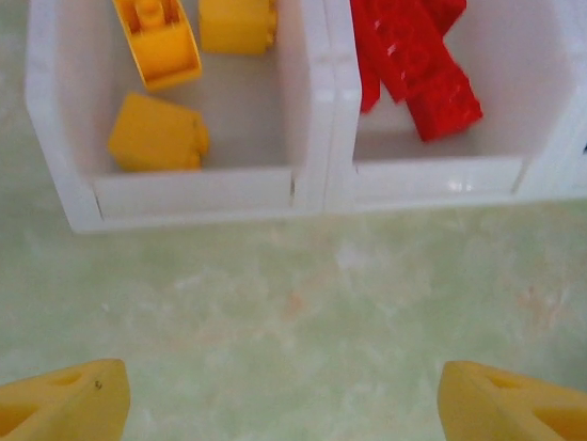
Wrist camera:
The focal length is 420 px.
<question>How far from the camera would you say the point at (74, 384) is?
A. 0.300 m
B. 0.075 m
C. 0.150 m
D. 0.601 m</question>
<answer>B. 0.075 m</answer>
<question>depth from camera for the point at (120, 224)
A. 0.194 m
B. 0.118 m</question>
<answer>A. 0.194 m</answer>
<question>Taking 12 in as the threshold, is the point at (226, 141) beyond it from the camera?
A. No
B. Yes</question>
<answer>A. No</answer>
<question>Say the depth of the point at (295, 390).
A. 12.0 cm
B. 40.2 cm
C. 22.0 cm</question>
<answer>C. 22.0 cm</answer>
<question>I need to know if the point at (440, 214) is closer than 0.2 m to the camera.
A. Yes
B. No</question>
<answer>B. No</answer>
